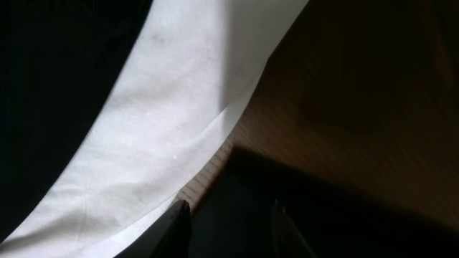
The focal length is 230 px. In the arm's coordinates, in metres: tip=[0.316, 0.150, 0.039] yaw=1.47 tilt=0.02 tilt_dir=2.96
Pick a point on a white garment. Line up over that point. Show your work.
White garment: at (208, 41)
Spot straight below the gripper: (229, 150)
Error right in the image ≈ -0.010 m
Error up in the image ≈ 0.062 m
Image right, in the arm's axes = (cos(yaw), sin(yaw)) = (cos(1.47), sin(1.47)) = (0.101, 0.995)
Image up, in the arm's axes = (-sin(yaw), cos(yaw)) = (-0.995, 0.101)
Move = error right × image right + error up × image up = -0.010 × (0.101, 0.995) + 0.062 × (-0.995, 0.101) = (-0.063, -0.004) m
New position = tip + move = (0.316, 0.150) + (-0.063, -0.004) = (0.253, 0.146) m
Distance to move = √((-0.063)² + (-0.004)²) = 0.063 m
Already lined up (within 0.02 m)? 0.063 ≥ 0.02, so no
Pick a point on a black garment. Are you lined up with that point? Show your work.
Black garment: at (67, 39)
Spot straight below the gripper: (229, 150)
Error right in the image ≈ -0.070 m
Error up in the image ≈ 0.064 m
Image right, in the arm's axes = (cos(yaw), sin(yaw)) = (cos(1.47), sin(1.47)) = (0.101, 0.995)
Image up, in the arm's axes = (-sin(yaw), cos(yaw)) = (-0.995, 0.101)
Move = error right × image right + error up × image up = -0.070 × (0.101, 0.995) + 0.064 × (-0.995, 0.101) = (-0.071, -0.063) m
New position = tip + move = (0.316, 0.150) + (-0.071, -0.063) = (0.245, 0.087) m
Distance to move = √((-0.071)² + (-0.063)²) = 0.095 m
Lined up (within 0.02 m)? 0.095 ≥ 0.02, so no
